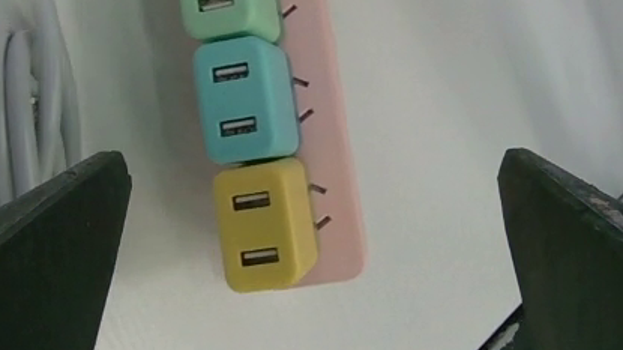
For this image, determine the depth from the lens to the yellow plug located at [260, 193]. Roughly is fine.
Depth: 21 cm.
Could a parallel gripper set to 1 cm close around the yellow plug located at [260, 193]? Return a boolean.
false
